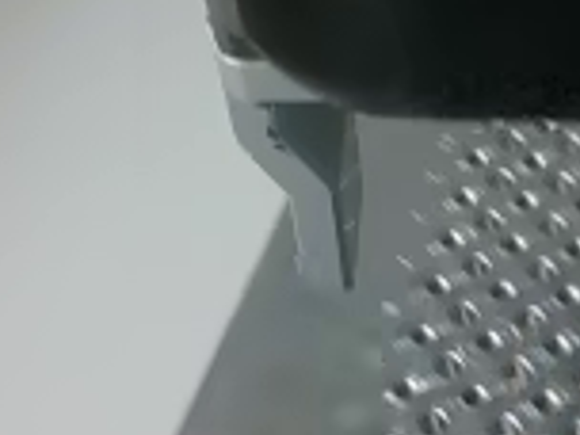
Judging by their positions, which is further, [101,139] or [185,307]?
[101,139]

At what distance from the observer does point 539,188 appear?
37.4 centimetres

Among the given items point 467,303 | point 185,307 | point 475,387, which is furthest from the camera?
point 185,307

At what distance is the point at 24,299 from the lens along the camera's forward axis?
56.78 inches

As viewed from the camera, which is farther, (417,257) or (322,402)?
(417,257)

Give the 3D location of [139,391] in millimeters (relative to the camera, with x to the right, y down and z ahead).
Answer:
(-161, 189, 1306)

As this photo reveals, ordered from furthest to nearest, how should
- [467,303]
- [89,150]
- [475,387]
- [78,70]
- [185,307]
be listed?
[78,70] → [89,150] → [185,307] → [467,303] → [475,387]

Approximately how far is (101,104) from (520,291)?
1382 millimetres

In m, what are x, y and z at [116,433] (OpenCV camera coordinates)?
(-0.180, 0.228, 1.276)

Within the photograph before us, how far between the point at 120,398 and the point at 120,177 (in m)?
0.353

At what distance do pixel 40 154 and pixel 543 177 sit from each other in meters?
1.315

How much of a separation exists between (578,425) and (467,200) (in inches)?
3.99

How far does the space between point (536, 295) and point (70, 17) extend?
1595mm

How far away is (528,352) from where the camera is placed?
323 millimetres

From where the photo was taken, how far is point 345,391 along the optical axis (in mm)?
331

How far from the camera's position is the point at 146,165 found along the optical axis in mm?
1559

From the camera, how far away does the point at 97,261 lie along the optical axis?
145.9cm

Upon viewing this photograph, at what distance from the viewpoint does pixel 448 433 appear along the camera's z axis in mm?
311

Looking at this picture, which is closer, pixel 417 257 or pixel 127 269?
pixel 417 257

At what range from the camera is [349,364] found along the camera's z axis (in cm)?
33.8

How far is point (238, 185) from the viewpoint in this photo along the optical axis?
4.912ft

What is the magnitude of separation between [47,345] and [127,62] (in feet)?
1.660

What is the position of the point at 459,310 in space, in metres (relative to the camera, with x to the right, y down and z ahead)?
(0.050, 0.028, 0.343)
